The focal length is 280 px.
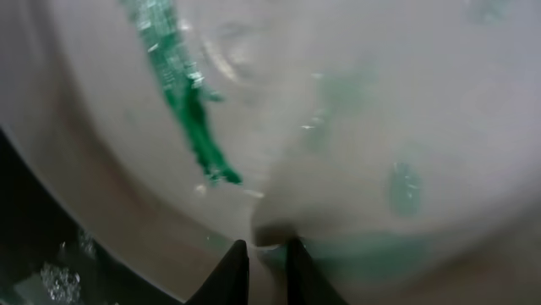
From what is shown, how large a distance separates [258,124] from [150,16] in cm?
4.4

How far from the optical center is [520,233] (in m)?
0.069

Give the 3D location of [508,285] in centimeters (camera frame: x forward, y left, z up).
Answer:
(7.6, -6.7, -3.7)

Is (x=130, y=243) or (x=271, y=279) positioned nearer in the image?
(x=271, y=279)

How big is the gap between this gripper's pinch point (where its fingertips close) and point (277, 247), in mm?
4

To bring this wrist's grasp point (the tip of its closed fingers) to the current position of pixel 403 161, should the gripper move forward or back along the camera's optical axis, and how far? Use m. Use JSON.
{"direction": "back", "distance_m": 0.023}

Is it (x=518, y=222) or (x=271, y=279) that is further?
(x=271, y=279)

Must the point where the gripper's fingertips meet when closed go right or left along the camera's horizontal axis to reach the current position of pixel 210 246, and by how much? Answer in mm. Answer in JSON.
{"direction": "left", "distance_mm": 22}

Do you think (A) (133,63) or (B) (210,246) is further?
(B) (210,246)

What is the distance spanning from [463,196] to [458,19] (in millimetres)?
42

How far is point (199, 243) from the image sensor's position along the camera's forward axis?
0.356 feet

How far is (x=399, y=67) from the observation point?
64mm

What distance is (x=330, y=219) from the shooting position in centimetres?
8.5

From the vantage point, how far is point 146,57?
83 mm

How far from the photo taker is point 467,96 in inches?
2.44

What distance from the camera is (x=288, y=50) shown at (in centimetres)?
7.0

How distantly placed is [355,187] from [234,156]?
1.47 inches

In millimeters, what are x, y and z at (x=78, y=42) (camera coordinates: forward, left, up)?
(90, 63, 36)

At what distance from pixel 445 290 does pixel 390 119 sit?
0.188ft

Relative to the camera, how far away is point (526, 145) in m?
0.063

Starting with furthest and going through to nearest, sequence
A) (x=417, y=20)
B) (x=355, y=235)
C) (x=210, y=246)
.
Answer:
(x=210, y=246), (x=355, y=235), (x=417, y=20)

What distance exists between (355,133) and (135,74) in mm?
70

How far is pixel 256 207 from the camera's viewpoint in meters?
0.092

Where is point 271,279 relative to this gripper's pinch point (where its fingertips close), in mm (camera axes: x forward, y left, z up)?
(8, -2, -13)

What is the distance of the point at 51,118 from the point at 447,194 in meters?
0.145

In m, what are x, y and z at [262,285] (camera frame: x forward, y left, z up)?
(0.106, 0.002, -0.052)

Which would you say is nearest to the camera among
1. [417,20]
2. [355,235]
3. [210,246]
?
[417,20]
